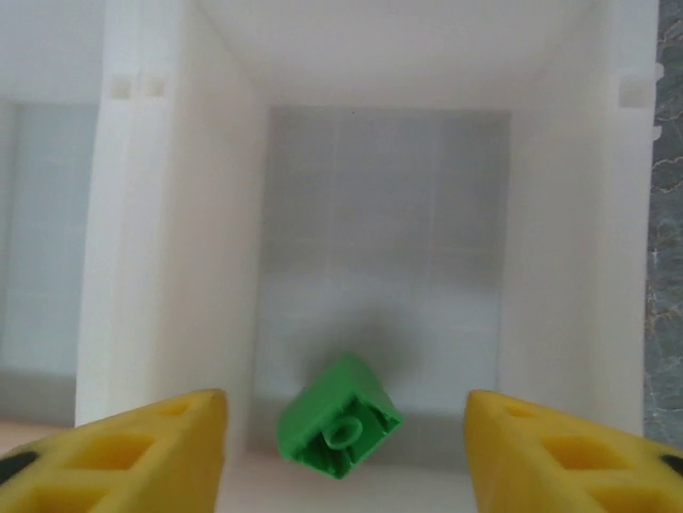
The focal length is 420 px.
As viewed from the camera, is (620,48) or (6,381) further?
(6,381)

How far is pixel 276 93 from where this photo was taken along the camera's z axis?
0.165 metres

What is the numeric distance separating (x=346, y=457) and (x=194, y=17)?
131mm

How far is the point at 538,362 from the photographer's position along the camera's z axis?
12.5cm

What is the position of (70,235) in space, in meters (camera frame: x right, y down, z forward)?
(-0.124, -0.008, 0.187)

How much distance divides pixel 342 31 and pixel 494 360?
0.431 ft

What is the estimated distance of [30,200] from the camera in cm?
18.9

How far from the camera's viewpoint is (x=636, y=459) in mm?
63

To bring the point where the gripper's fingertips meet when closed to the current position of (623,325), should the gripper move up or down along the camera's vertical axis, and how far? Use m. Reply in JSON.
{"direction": "up", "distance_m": 0.020}

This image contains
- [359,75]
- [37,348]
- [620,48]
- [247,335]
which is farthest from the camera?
[37,348]

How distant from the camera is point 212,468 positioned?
84mm

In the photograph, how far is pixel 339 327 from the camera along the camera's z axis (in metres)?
0.174

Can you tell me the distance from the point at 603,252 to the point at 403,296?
89 millimetres

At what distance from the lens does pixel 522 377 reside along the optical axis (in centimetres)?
14.0

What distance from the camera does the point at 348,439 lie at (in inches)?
4.88

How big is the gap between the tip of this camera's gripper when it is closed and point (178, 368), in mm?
51

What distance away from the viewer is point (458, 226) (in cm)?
16.9

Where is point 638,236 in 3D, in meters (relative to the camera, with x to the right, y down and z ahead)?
(0.063, -0.003, 0.089)

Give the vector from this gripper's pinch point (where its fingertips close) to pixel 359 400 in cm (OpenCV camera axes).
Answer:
(0.4, 1.1, 3.7)

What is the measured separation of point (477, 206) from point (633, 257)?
0.083m

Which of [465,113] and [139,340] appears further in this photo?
[465,113]

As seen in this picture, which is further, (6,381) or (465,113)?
(6,381)

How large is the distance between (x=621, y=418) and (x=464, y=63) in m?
0.108

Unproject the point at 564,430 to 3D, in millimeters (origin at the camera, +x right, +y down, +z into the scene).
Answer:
(38, 31, 71)

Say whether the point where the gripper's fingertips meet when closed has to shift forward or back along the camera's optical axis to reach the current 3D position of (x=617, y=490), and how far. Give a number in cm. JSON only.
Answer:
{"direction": "back", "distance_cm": 3.6}

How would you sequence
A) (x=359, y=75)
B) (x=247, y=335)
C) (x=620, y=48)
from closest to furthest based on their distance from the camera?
(x=620, y=48)
(x=359, y=75)
(x=247, y=335)

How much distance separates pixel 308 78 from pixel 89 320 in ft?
0.346
